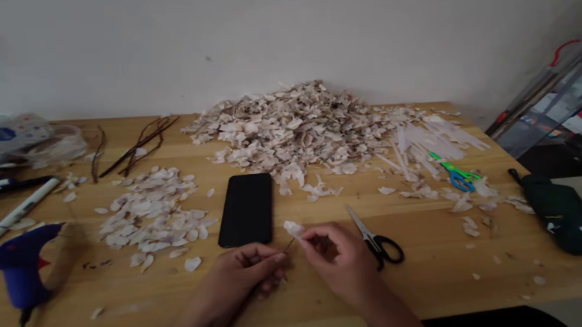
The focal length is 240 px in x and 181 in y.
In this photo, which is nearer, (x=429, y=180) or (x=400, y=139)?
(x=429, y=180)

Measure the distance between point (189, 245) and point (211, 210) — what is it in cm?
7.2

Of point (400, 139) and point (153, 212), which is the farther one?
point (400, 139)

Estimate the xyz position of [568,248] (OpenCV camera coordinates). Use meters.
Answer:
(0.411, 0.167, 0.328)

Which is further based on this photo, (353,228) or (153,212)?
(153,212)

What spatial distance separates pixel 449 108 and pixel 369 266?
2.027 feet

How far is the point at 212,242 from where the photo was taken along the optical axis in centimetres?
40.6

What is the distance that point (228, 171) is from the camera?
51.0cm

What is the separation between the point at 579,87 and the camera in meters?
1.300

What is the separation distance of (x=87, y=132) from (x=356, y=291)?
0.729 meters

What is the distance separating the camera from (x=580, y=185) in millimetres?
1145

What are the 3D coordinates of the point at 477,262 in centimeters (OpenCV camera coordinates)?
(27.5, 19.1, 34.5)

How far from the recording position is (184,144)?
578mm

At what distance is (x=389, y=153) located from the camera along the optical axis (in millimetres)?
504

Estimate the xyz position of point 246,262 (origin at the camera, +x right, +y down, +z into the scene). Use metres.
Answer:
(-0.055, 0.170, 0.348)

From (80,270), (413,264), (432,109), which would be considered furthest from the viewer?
(432,109)

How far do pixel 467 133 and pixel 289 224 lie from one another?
0.513 m

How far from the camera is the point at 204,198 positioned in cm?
46.7

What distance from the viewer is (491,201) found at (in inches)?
15.88

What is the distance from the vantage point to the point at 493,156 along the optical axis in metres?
0.479

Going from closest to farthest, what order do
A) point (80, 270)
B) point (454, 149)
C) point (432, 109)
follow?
point (80, 270), point (454, 149), point (432, 109)

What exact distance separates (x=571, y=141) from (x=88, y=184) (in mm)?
2324

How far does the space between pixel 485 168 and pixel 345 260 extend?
1.319ft
